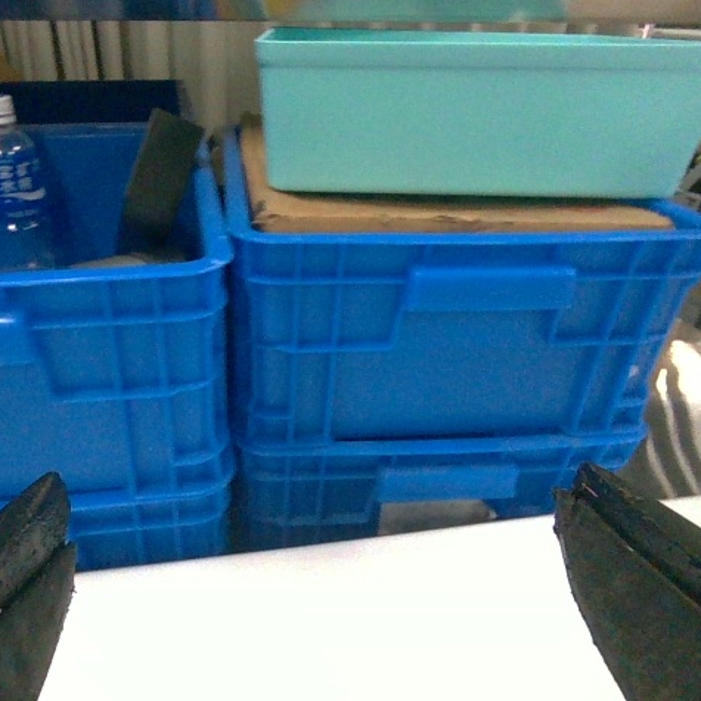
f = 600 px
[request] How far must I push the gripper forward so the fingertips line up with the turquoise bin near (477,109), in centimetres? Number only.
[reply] 34.9
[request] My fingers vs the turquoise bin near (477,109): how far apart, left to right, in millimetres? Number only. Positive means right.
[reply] +131
